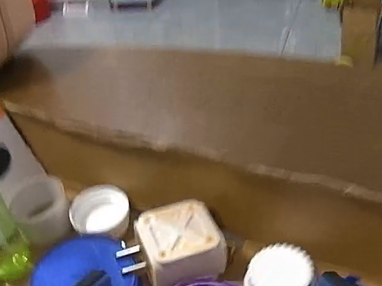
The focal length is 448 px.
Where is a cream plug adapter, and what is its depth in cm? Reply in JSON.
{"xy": [180, 242], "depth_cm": 24.0}
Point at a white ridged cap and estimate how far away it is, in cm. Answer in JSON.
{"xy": [280, 275], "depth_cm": 24.0}
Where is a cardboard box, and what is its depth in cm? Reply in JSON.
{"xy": [319, 219], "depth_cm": 23.8}
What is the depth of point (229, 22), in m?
2.390
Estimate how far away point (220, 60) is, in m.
0.469
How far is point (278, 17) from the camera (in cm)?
239.7
